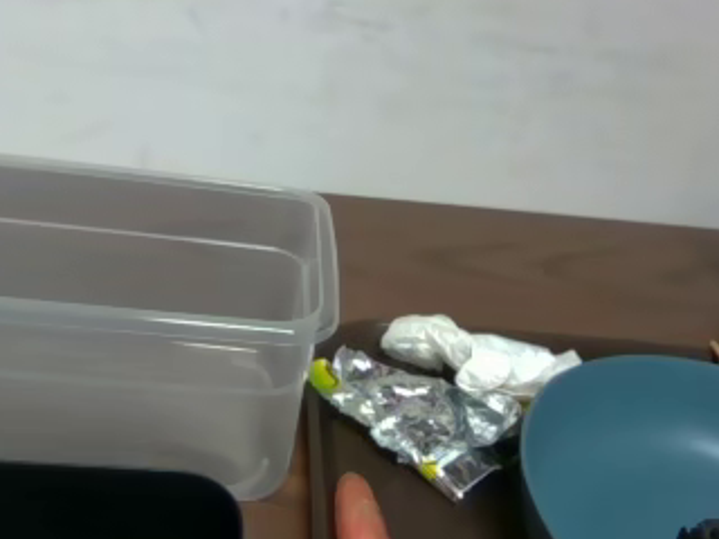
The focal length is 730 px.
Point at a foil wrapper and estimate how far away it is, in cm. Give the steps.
Pixel: (434, 423)
Edges: (348, 348), (495, 458)
Size in the image = sqrt((495 - 348)**2 + (458 - 348)**2) = 184 px
Actual size ~ 9.2 cm
Distance = focal length * actual size / size in the image = 730 * 9.2 / 184 = 36.5 cm
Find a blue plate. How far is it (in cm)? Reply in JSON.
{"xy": [670, 441], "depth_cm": 36.5}
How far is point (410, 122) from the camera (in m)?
0.594
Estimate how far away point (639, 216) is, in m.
0.661
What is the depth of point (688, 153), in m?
0.634
